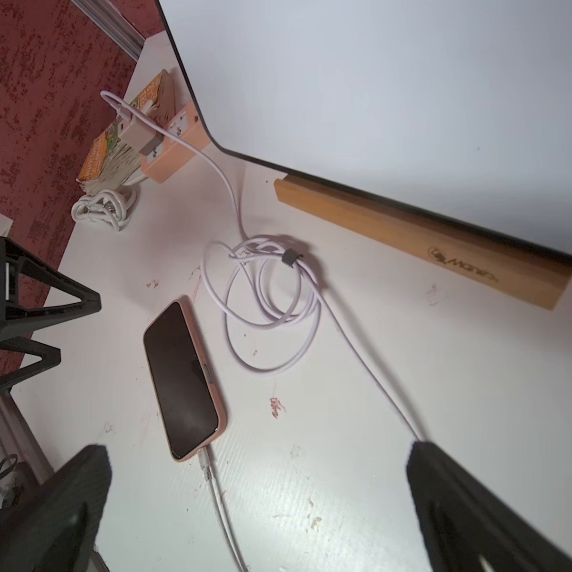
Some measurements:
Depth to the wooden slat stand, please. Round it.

0.16 m.

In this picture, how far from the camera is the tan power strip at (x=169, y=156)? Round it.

0.45 m.

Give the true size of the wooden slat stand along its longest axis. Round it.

0.19 m.

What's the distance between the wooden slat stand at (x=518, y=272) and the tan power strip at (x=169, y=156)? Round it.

0.41 m.

